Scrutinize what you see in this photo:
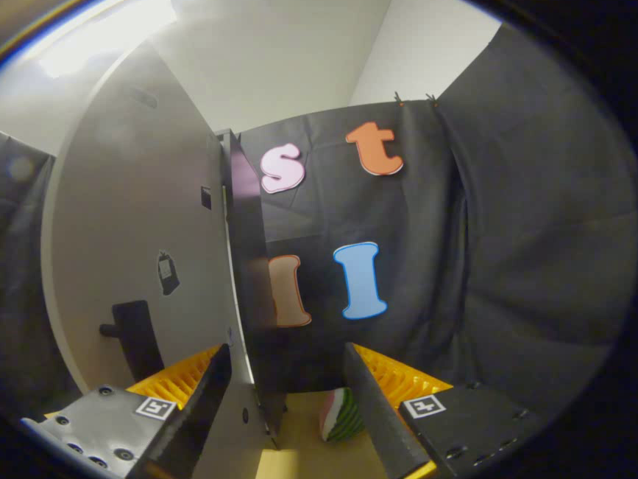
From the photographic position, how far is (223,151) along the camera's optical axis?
49.7 centimetres

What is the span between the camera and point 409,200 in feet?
2.55

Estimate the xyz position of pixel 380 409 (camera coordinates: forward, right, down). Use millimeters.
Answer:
(75, 29, 81)

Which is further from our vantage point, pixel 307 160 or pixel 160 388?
pixel 307 160

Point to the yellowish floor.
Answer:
(310, 463)

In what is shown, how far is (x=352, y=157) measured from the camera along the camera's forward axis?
829 mm

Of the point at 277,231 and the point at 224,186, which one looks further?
the point at 277,231

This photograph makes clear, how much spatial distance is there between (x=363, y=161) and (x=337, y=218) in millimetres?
261

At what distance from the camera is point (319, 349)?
770 mm

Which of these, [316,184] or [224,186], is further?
[316,184]

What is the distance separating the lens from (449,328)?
67.7 cm

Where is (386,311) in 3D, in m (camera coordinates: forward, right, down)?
(0.745, 0.229, 0.268)

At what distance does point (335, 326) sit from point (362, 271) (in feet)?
0.77

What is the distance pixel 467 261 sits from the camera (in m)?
0.68

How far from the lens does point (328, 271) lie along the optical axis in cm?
79.8

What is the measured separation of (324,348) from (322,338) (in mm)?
46

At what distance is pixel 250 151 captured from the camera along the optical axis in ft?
3.01

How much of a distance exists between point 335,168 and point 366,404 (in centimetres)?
83.9
